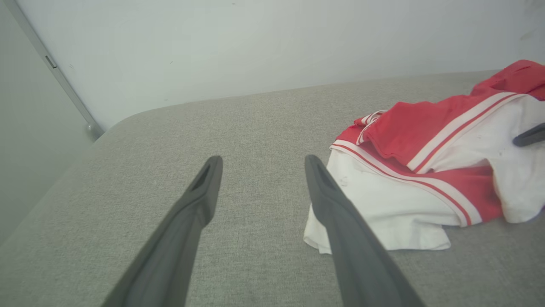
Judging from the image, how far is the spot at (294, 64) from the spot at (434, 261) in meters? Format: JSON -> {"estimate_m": 0.557}
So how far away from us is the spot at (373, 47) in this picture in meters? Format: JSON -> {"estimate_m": 0.578}
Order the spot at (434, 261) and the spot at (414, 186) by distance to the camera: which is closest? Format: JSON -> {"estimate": "spot at (434, 261)"}
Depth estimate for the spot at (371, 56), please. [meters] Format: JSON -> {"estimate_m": 0.592}
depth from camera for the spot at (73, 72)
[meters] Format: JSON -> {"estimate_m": 0.592}
